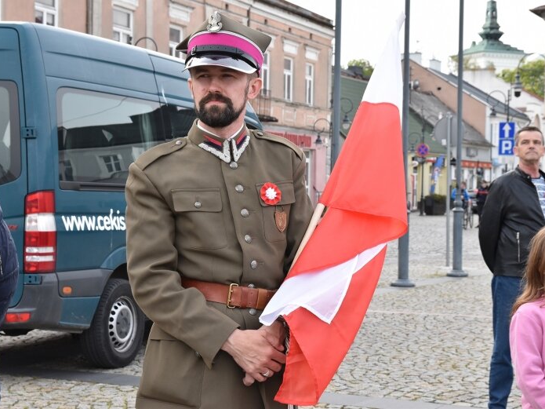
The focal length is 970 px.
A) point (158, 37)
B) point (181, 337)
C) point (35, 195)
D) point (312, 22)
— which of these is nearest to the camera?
point (181, 337)

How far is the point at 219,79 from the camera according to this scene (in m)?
3.07

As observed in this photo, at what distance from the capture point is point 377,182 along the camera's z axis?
3.37m

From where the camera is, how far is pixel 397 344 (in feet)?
29.9

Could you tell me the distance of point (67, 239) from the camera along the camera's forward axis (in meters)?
7.27

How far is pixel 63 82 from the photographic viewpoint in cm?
738

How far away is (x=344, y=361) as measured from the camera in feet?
26.9

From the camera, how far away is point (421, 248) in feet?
78.6

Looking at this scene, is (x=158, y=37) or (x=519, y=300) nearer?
(x=519, y=300)

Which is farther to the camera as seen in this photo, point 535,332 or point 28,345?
point 28,345

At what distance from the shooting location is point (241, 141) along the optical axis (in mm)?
3189

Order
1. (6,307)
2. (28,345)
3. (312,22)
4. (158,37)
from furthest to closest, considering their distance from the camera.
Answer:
(312,22)
(158,37)
(28,345)
(6,307)

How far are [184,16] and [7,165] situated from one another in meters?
21.5

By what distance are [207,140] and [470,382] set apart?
475cm

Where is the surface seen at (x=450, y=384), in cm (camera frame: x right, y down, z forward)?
(133, 134, 722)

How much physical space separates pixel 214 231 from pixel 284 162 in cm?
39

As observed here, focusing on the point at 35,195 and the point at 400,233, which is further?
the point at 35,195

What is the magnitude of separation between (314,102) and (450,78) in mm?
43516

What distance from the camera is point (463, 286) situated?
1477 centimetres

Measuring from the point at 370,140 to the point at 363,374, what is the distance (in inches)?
175

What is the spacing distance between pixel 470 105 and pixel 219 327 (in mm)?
72252

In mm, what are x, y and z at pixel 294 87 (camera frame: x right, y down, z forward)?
(778, -4141, 34227)

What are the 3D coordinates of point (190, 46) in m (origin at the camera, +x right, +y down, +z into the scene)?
(-0.27, -0.51, 3.15)
